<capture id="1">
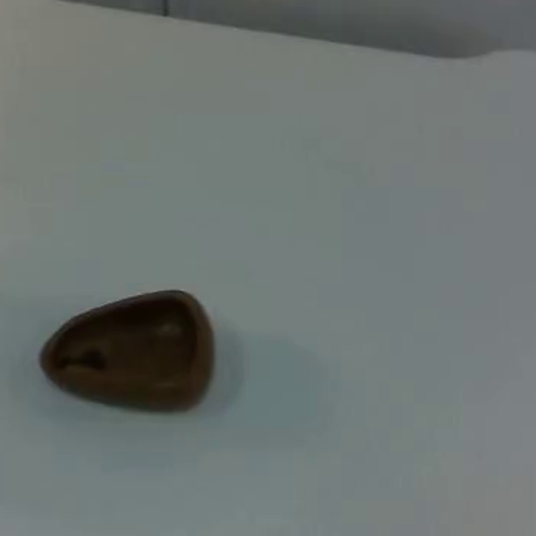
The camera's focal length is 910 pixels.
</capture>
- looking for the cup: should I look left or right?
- Left
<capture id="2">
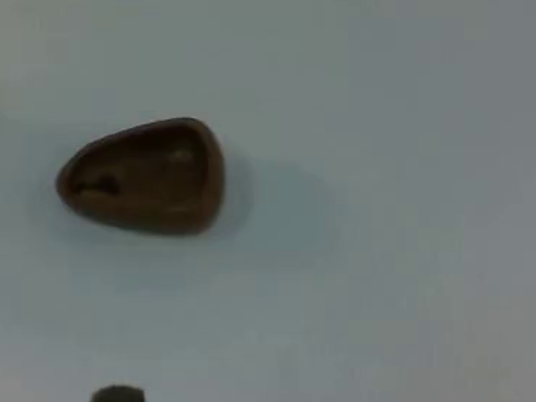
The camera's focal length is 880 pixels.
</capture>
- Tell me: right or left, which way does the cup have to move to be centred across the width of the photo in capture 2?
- Right
